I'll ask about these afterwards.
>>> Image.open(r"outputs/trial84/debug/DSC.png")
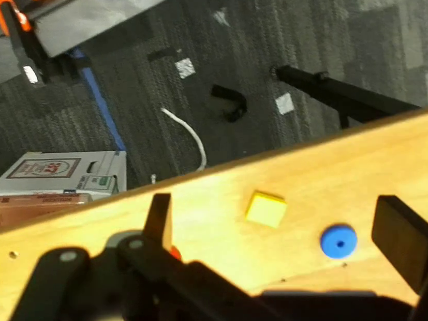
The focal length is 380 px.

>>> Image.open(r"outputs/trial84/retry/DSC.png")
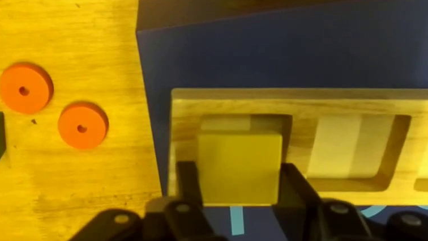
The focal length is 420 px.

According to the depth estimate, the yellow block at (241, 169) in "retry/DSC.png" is 15.8 centimetres from the camera.
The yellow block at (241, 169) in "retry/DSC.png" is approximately 3.1 centimetres in width.
